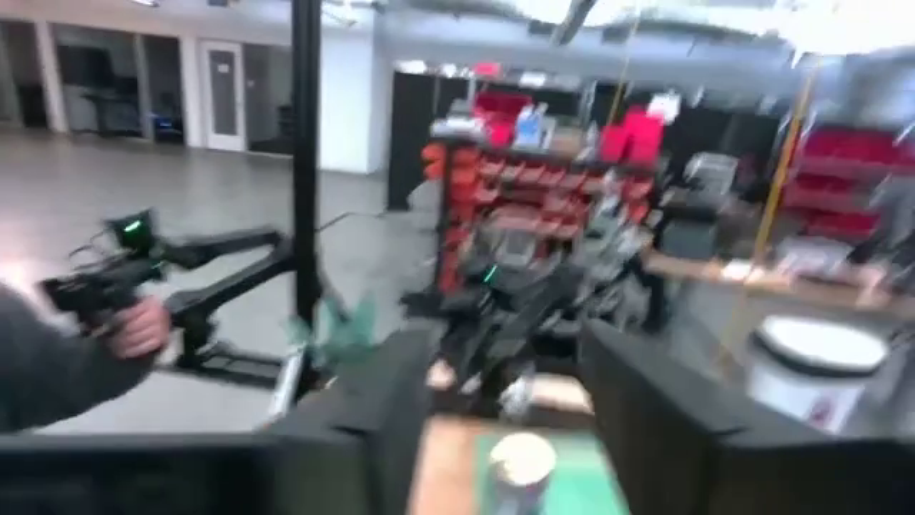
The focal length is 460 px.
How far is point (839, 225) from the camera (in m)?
2.40
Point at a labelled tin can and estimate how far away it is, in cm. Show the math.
Pixel: (522, 455)
Edges: (488, 470), (549, 480)
Apparent size = sqrt((549 - 488)^2 + (480 - 470)^2) = 62 px
Actual size: about 8.1 cm
Distance from the camera = focal length * actual size / apparent size = 460 * 8.1 / 62 = 60.1 cm
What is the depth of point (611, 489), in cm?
75.2
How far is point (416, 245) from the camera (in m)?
3.56
